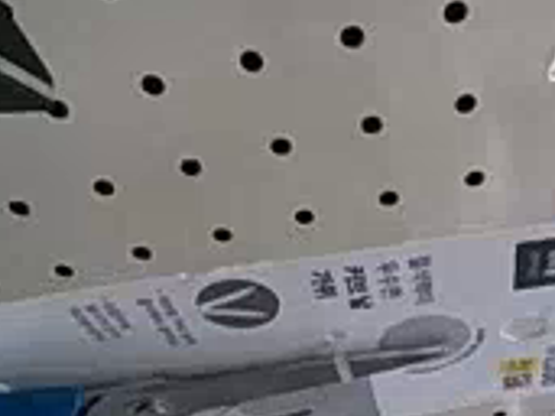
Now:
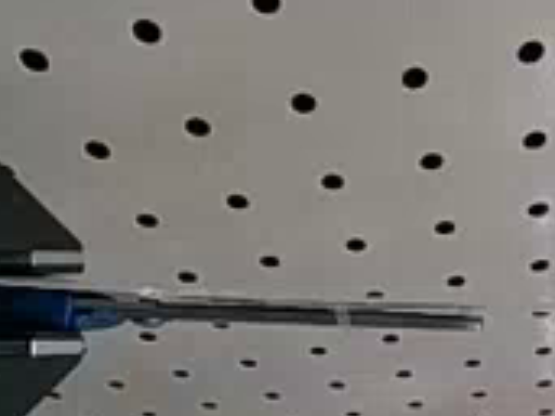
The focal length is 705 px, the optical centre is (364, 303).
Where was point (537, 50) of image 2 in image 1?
[470, 101]
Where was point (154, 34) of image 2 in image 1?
[158, 87]
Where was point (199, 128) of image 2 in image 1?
[192, 168]
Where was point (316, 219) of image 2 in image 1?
[291, 250]
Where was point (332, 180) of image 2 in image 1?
[304, 215]
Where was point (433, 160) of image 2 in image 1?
[389, 197]
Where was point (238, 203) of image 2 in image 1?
[223, 236]
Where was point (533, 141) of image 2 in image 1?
[474, 179]
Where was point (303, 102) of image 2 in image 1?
[280, 146]
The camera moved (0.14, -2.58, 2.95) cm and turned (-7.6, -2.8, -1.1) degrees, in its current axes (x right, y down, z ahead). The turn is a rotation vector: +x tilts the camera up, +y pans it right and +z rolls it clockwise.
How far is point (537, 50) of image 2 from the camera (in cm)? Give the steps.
In image 1: (470, 101)
Lens distortion: small
Without the rotation = (470, 101) rotated by (7.6, 2.8, 1.1) degrees = (517, -5)
Disparity in y = -5 - 50 = -55 px
Pixels from centre = -5 - 303 = -308 px
Depth = (focal length * move down - pixels from centre * move ahead) / disparity = (705 * (-2.58) - (-308) * 2.95) / (-55) = (-1818.9 - (-908.6)) / (-55) = -910.3 / (-55) = 16.6 cm
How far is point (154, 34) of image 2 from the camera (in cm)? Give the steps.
In image 1: (158, 87)
Lens distortion: small
Without the rotation = (158, 87) rotated by (7.6, 2.8, 1.1) degrees = (191, -20)
Disparity in y = -20 - 34 = -54 px
Pixels from centre = -20 - 303 = -323 px
Depth = (focal length * move down - pixels from centre * move ahead) / disparity = (705 * (-2.58) - (-323) * 2.95) / (-54) = (-1818.9 - (-952.85)) / (-54) = -866.05 / (-54) = 16.0 cm
